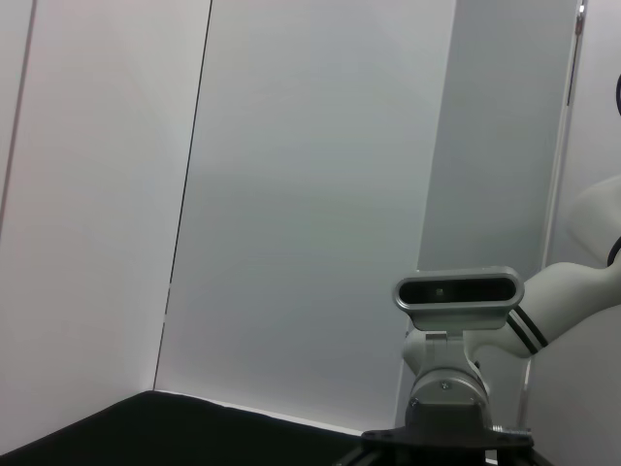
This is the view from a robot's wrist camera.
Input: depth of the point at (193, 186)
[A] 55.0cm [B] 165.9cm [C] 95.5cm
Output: [C]
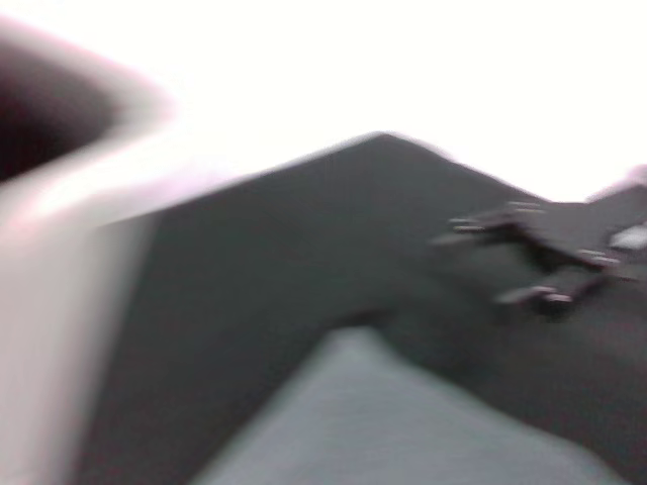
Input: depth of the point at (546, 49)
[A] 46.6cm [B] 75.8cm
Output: [B]
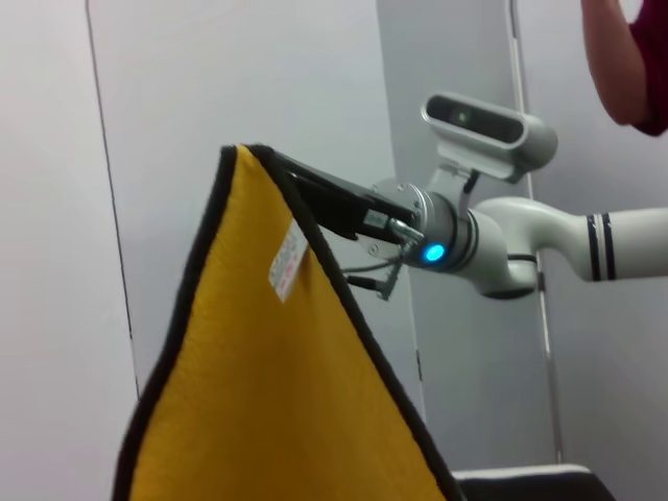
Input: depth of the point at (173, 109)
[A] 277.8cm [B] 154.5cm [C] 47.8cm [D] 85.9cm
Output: [D]
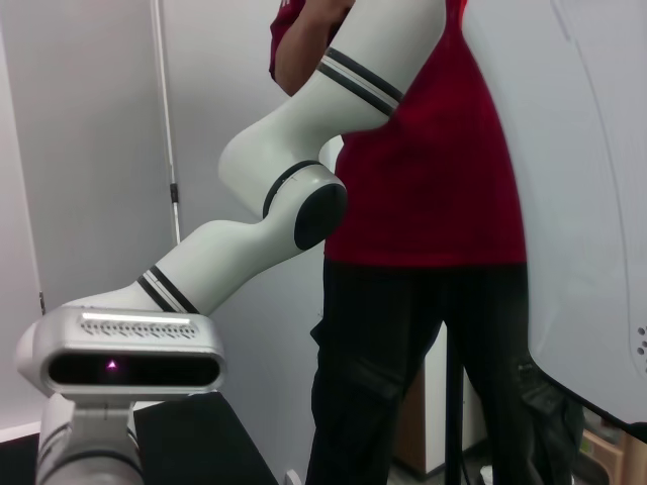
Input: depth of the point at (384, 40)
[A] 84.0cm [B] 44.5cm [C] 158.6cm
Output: [B]
